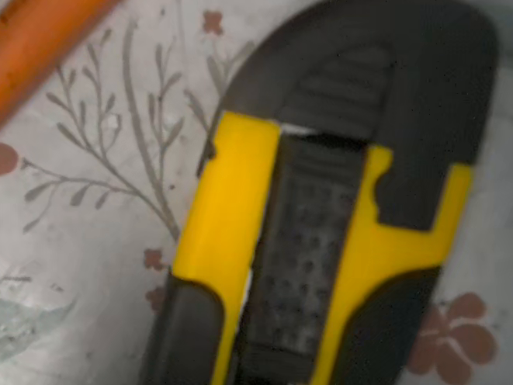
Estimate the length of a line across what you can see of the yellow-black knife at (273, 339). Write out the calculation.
Actual size ≈ 3.6 cm
Endpoints: (162, 307), (398, 377)
Size in pixels = √((398 − 162)² + (377 − 307)²) = 246 px
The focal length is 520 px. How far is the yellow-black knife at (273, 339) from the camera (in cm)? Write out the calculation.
Depth = focal length × actual size / size in pixels = 520 × 3.6 / 246 = 7.6 cm
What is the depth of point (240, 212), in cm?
7.5
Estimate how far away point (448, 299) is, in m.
0.091
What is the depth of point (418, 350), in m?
0.092
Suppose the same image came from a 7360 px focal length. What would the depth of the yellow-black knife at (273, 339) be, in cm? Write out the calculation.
Depth = focal length × actual size / size in pixels = 7360 × 3.6 / 246 = 107.7 cm
